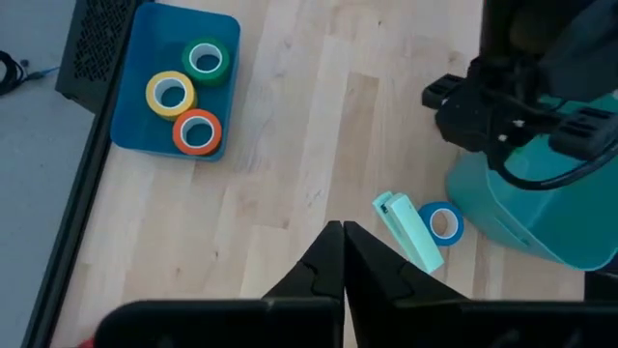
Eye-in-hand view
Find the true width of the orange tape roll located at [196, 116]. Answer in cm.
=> 6.1 centimeters
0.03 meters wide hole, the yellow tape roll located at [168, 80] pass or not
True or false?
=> false
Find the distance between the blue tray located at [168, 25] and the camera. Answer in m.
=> 0.418 meters
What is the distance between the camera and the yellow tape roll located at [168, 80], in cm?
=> 41.0 centimeters
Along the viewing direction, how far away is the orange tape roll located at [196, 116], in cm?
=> 40.6 centimeters
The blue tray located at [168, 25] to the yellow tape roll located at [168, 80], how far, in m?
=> 0.077 meters
